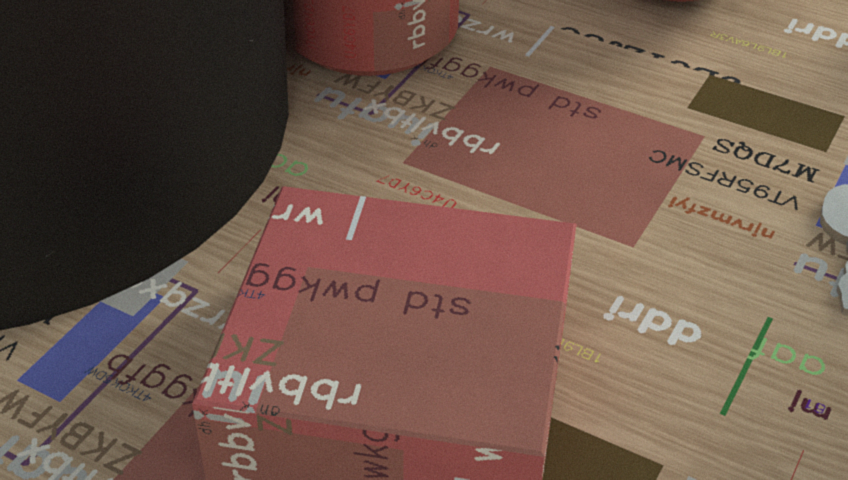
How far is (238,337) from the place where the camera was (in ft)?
0.945

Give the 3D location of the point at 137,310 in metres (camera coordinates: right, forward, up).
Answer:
(-0.077, 0.336, -0.019)

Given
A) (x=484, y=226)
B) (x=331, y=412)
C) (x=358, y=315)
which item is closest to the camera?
(x=331, y=412)

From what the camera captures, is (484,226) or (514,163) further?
(514,163)

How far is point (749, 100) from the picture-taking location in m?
0.408

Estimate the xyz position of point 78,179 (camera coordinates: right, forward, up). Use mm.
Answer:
(-86, 309, 15)

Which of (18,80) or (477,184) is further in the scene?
(477,184)

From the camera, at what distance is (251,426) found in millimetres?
276

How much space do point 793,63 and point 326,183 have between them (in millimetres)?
168

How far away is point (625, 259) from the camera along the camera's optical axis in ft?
1.156

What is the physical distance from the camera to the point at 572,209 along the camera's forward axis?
1.206 ft

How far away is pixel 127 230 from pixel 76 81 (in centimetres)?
5.1

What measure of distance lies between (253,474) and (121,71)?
100mm

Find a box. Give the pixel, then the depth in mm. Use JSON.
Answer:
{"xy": [388, 345], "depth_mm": 287}

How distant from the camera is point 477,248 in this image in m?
0.311

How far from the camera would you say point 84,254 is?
325 millimetres

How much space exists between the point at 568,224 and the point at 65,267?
0.428 feet

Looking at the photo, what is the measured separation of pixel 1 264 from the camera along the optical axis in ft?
1.032
